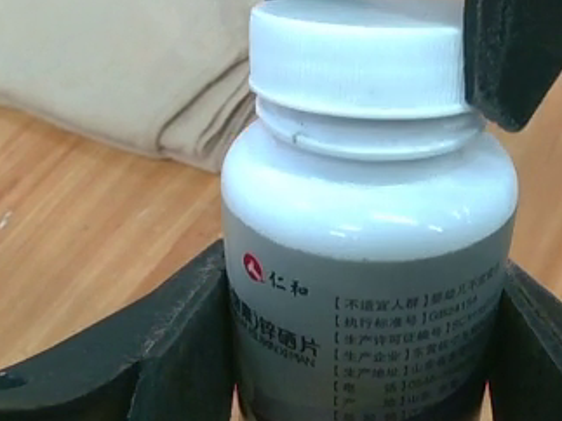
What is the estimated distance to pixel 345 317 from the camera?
0.103 metres

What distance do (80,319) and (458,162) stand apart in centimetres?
23.8

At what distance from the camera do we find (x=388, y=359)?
106 mm

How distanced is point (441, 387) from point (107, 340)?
0.175 feet

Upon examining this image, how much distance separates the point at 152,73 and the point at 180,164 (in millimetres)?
45

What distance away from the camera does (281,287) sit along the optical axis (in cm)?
10.6

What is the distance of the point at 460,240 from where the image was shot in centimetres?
9.8

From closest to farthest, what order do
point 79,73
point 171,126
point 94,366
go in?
point 94,366, point 171,126, point 79,73

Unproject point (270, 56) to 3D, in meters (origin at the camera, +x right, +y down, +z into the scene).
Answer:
(-0.001, -0.022, 0.098)

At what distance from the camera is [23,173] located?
1.155ft

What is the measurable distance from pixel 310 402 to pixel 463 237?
0.038 meters

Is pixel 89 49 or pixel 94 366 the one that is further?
pixel 89 49

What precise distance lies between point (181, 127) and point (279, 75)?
227 mm

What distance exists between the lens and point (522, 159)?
0.312 m

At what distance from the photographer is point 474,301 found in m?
0.107

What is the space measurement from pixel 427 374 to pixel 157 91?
0.811 feet

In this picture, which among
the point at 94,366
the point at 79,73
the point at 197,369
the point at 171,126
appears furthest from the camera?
the point at 79,73

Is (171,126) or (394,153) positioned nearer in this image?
(394,153)

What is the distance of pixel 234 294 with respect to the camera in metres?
0.118

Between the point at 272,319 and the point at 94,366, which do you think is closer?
the point at 94,366

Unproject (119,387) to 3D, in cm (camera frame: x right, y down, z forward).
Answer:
(-1.7, 1.9, 7.7)

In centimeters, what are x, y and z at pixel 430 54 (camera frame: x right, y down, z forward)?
(2.0, -2.1, 8.9)

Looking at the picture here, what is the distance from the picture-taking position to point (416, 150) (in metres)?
0.095
